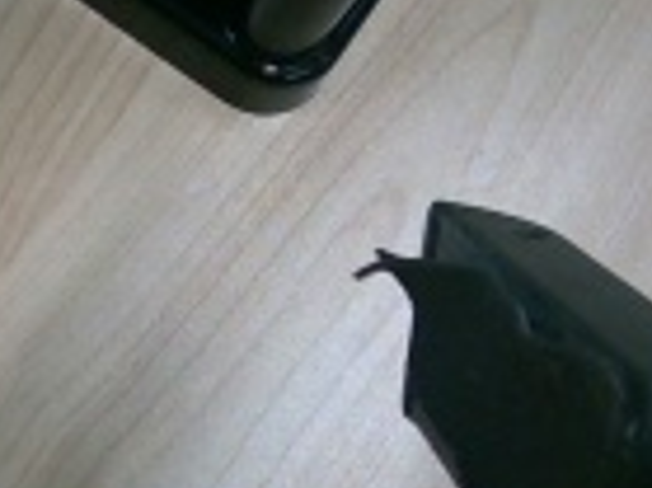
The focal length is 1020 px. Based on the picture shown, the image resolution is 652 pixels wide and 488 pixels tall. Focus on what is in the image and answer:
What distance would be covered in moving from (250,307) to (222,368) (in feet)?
0.039

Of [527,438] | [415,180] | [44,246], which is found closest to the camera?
[527,438]

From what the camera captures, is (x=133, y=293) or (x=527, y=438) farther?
(x=133, y=293)

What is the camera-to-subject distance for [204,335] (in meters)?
0.172

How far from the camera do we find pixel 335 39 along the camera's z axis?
0.182 metres

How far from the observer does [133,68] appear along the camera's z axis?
0.180m

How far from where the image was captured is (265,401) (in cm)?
17.3

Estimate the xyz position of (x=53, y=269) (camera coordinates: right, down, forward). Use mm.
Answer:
(-45, 4, 166)

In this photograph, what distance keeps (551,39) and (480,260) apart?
0.121 meters

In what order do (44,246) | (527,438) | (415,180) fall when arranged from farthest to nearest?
(415,180) → (44,246) → (527,438)

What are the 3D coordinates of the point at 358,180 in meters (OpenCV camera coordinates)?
(0.005, -0.011, 0.190)

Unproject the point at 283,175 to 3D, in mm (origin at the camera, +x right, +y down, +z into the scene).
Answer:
(-8, -12, 185)

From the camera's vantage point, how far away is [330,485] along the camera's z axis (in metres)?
0.173

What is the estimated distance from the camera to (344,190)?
18.8 cm

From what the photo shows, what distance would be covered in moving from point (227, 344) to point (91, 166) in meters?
0.039

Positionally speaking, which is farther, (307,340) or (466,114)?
(466,114)

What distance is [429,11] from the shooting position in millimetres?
204

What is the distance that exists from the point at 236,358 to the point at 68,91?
0.055 meters

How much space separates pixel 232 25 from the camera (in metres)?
0.175

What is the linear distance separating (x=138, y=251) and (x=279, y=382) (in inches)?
1.28

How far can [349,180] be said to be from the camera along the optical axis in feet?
0.620
